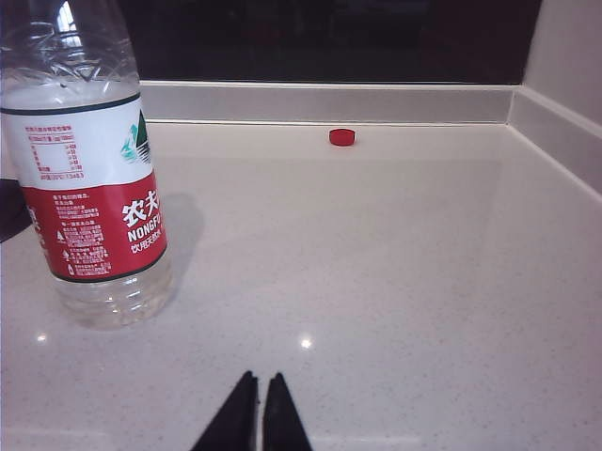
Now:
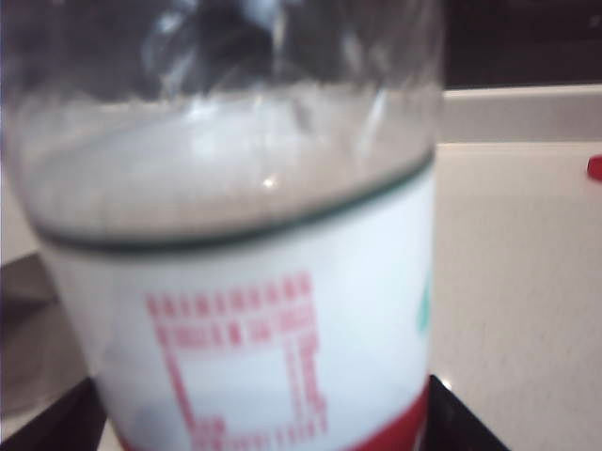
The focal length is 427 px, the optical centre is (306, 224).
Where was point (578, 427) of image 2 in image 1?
[259, 249]
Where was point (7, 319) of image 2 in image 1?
out of view
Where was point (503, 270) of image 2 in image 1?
[254, 190]
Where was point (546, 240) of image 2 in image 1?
[286, 175]
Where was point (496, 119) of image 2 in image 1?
[280, 103]
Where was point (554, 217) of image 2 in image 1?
[297, 164]
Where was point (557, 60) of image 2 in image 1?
[316, 64]
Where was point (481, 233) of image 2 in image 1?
[250, 173]
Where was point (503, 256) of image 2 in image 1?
[258, 184]
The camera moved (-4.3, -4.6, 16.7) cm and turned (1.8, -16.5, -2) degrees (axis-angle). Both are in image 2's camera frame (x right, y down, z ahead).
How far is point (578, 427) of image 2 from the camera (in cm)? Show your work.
Same point in image 1: (259, 249)
Lens distortion: small
Without the rotation = (259, 249) rotated by (-1.8, 16.5, 2) degrees = (382, 263)
Shift in x = 382 - 578 = -196 px
Pixels from centre = 382 - 306 = 76 px
Depth = (focal length * move right - pixels from centre * move ahead) / shift = (427 * (-4.3) - 76 * 16.7) / (-196) = (-1836.1 - 1269.2) / (-196) = -3105.3 / (-196) = 15.8 cm
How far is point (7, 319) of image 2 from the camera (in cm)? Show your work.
Same point in image 1: out of view, so can't triangulate
Estimated depth: about 25.3 cm
